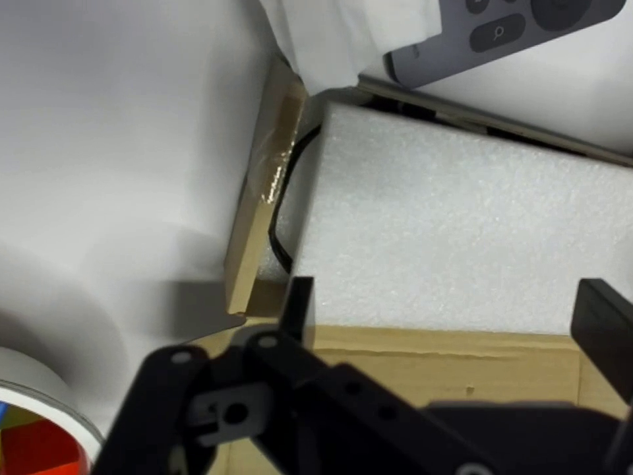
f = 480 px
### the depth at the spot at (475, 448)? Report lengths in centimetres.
7.4 centimetres

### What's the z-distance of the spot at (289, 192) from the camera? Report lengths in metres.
0.238 metres

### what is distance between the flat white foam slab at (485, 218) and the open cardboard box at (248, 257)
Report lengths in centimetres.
12.2 centimetres

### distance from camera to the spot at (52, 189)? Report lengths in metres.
0.238 metres

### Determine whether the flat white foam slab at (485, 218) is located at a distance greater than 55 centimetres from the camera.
Nope

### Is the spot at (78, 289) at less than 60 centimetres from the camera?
Yep

